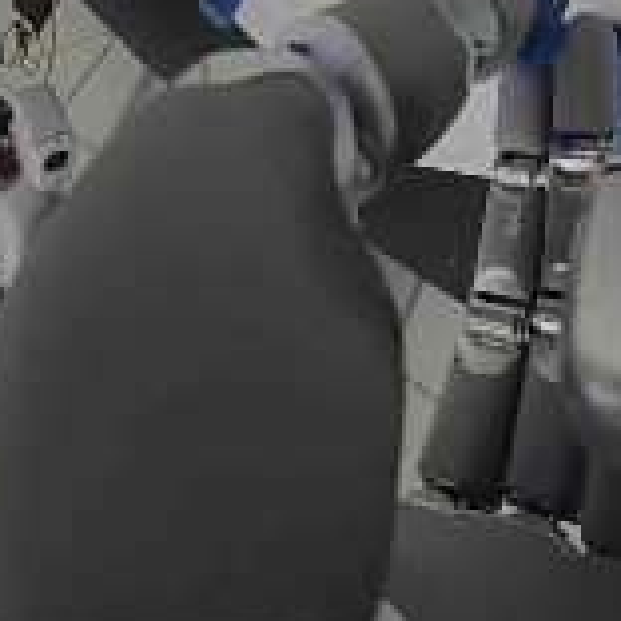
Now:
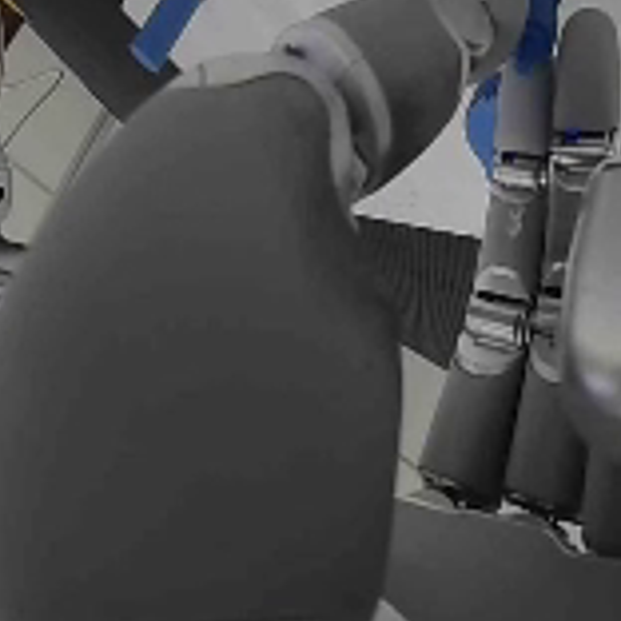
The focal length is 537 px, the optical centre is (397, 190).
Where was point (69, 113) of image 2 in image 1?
[118, 77]
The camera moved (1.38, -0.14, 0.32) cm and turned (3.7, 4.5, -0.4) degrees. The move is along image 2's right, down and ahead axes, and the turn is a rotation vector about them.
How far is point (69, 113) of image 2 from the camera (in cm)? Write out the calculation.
Match in image 1: (118, 77)
Lens distortion: too large to triangulate
Depth ≈ 148.4 cm
